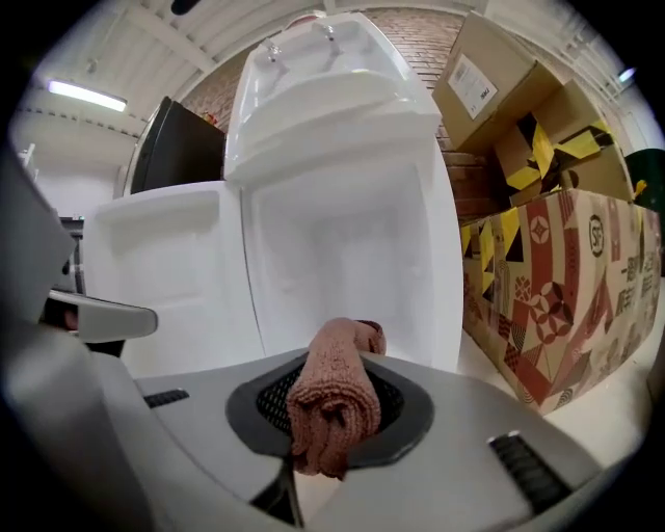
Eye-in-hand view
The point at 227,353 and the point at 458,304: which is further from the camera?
the point at 227,353

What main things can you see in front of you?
A rolled cloth, a white sink, and cardboard boxes

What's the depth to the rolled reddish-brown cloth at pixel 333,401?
1.7in

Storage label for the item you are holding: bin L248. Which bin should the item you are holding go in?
Bin L248

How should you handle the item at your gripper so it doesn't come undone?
Grip it gently but firmly around the middle so the rolled cloth stays together.

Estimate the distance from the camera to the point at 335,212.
13.4in

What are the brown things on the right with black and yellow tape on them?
Cardboard boxes

